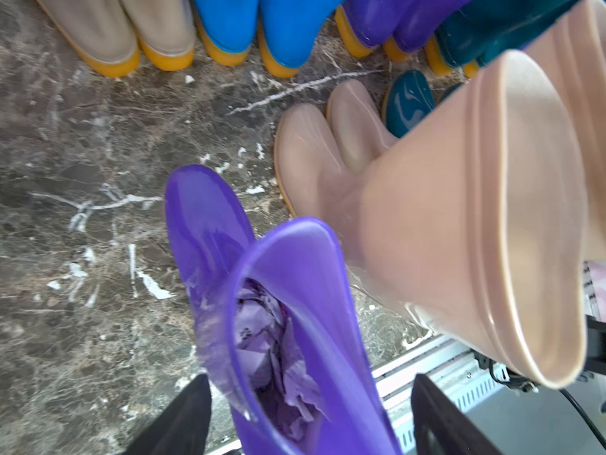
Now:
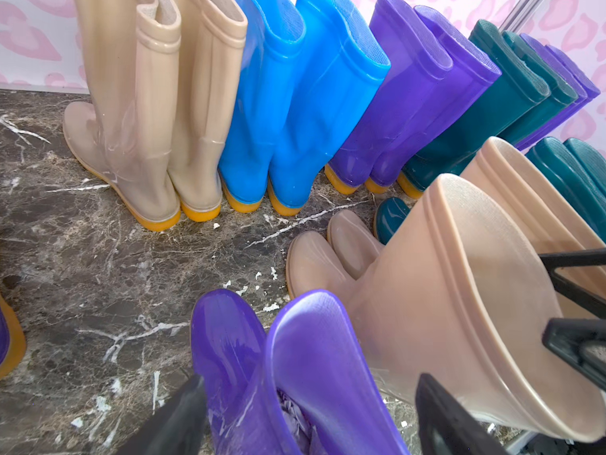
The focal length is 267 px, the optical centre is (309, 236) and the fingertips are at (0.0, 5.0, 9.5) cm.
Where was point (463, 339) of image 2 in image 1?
[464, 276]
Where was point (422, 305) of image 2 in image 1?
[428, 227]
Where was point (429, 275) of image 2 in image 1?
[448, 195]
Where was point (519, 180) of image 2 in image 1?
[604, 74]
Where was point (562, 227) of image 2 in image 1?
out of view
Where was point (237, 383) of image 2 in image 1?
[216, 269]
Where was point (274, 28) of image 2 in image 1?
out of view
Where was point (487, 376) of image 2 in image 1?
[476, 310]
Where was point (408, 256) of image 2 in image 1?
[426, 165]
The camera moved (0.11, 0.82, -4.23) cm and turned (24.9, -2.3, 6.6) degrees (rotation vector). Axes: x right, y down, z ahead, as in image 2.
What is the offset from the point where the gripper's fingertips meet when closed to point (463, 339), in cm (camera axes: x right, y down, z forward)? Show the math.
Match in image 1: (464, 276)
Lens distortion: small
Without the rotation = (464, 276) rotated by (-24.9, 2.3, -6.6) degrees = (518, 390)
Shift in x = 518 - 463 = 55 px
Pixels from centre = 518 - 309 = 209 px
Depth = (focal length * move right - pixels from centre * move ahead) / shift = (267 * 0.11 - 209 * (-4.23)) / 55 = (29.37 - (-884.07)) / 55 = 913.44 / 55 = 16.6 cm
Right of the camera: about 9.6 cm
Down from the camera: about 6.0 cm
From the fingertips = (right, down, depth) - fingertips = (9.6, 6.0, 16.6) - (0.0, 5.0, 9.5) = (9.6, 1.0, 7.1) cm
Between the fingers? no
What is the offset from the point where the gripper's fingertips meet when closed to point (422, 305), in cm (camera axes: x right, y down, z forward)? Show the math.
Match in image 1: (428, 227)
Lens distortion: small
Without the rotation = (428, 227) rotated by (-24.9, 2.3, -6.6) degrees = (456, 334)
Shift in x = 456 - 422 = 34 px
Pixels from centre = 456 - 309 = 147 px
Depth = (focal length * move right - pixels from centre * move ahead) / shift = (267 * 0.11 - 147 * (-4.23)) / 34 = (29.37 - (-621.81)) / 34 = 651.18 / 34 = 19.2 cm
Right of the camera: about 8.1 cm
Down from the camera: about 4.6 cm
From the fingertips = (right, down, depth) - fingertips = (8.1, 4.6, 19.2) - (0.0, 5.0, 9.5) = (8.1, -0.4, 9.7) cm
Between the fingers? no
